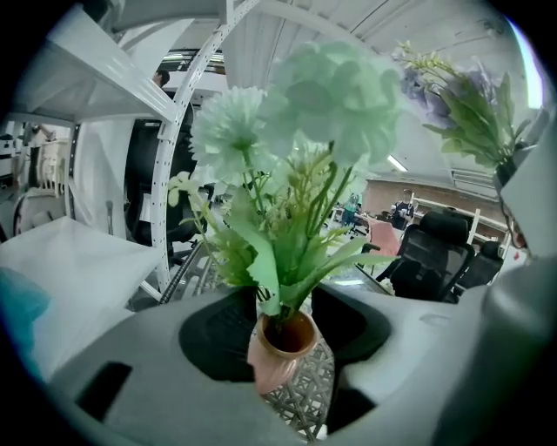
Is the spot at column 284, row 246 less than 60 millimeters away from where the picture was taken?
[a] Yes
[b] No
[b] No

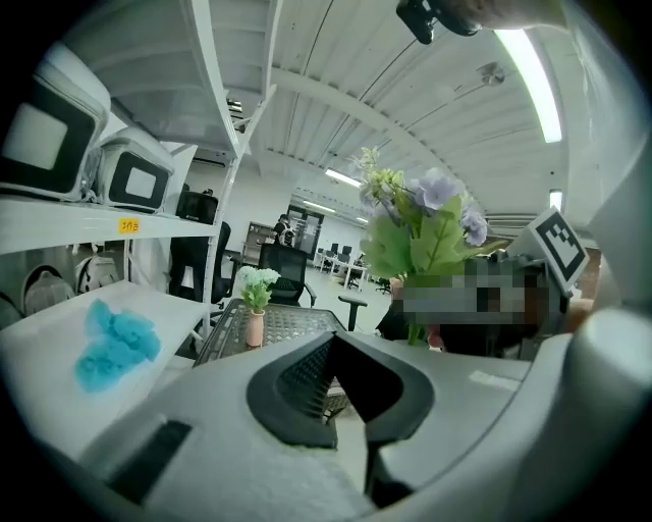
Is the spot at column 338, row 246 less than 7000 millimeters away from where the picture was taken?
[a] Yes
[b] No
[a] Yes

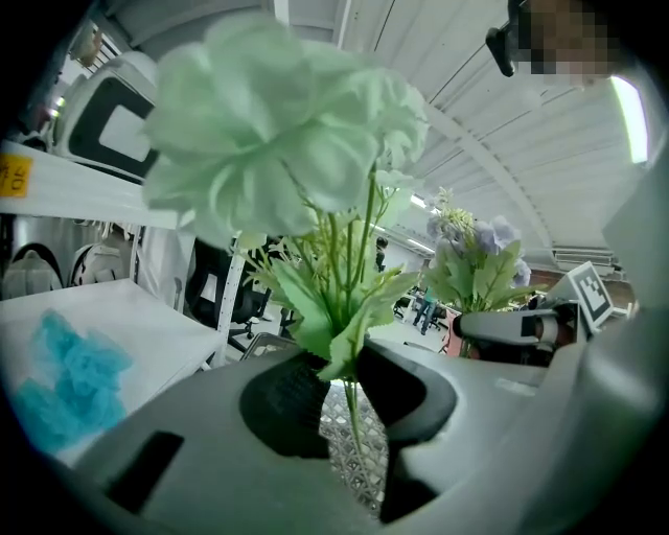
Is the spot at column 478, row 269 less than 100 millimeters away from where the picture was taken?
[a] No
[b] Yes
[a] No

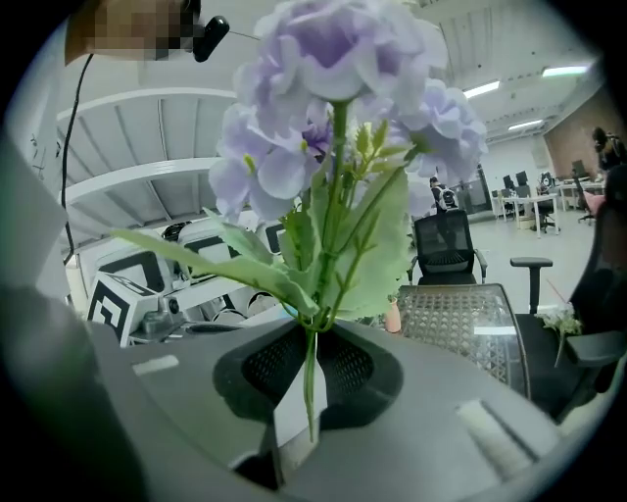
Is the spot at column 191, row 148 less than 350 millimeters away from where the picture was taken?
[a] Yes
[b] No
[b] No

